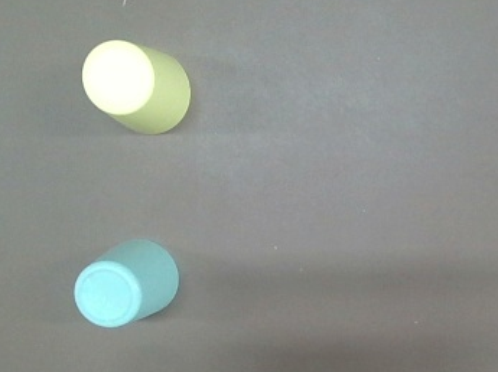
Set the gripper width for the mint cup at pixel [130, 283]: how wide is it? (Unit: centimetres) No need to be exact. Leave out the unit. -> 6
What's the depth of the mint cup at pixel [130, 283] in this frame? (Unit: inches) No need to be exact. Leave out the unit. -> 18
